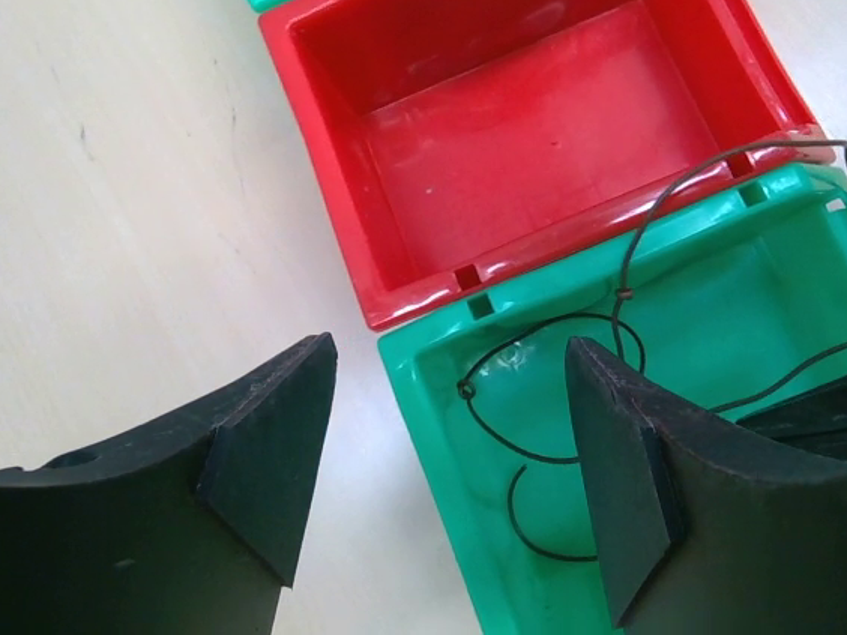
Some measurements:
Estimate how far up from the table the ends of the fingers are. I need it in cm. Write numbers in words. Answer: eleven centimetres
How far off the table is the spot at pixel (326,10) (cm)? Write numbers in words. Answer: eight centimetres
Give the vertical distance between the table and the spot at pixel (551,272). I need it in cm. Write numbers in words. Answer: eight centimetres
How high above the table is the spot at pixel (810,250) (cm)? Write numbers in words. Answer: three centimetres
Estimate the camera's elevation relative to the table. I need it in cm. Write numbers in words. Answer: twenty-six centimetres
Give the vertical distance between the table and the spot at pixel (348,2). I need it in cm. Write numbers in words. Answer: eight centimetres
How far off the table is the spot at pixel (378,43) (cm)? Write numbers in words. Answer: five centimetres
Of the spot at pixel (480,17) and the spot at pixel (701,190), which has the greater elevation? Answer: the spot at pixel (701,190)
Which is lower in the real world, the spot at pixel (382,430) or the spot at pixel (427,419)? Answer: the spot at pixel (382,430)
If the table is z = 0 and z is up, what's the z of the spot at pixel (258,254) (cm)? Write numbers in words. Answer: zero centimetres
